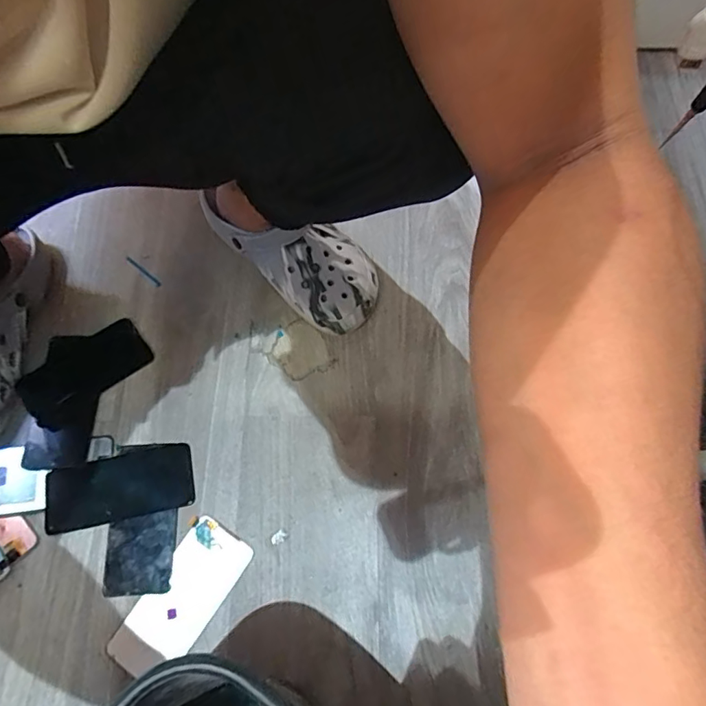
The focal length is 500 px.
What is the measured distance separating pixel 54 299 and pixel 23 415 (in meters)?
0.147

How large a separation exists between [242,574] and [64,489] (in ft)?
0.705

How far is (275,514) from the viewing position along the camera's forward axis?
0.543 metres

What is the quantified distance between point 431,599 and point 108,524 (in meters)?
0.348

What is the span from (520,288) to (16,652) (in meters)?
0.595

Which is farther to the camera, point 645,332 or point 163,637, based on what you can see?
point 163,637

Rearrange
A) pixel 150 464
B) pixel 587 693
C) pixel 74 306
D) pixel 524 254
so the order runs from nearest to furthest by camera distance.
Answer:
1. pixel 587 693
2. pixel 524 254
3. pixel 150 464
4. pixel 74 306

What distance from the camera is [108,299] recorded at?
0.629 meters

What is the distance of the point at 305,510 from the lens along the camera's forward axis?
0.544m

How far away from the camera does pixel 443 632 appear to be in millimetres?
504

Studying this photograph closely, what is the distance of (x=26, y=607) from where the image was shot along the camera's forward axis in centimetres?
51.2

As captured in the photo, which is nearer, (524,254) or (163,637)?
(524,254)

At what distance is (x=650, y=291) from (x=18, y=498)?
617 mm

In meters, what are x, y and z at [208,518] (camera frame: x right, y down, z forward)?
(-0.156, 0.179, 0.540)

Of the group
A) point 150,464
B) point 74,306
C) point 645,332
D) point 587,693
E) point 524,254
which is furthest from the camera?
point 74,306

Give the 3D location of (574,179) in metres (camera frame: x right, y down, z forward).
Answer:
(0.086, -0.067, 0.193)

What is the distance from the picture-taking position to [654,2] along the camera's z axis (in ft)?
0.669

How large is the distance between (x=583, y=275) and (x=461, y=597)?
437mm

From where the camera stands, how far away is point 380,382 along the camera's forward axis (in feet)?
1.956

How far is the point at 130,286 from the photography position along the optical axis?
0.636m

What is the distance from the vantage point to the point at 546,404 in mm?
175

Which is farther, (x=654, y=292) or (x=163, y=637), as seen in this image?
(x=163, y=637)

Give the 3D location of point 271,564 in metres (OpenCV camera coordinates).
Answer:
(-0.085, 0.222, 0.526)
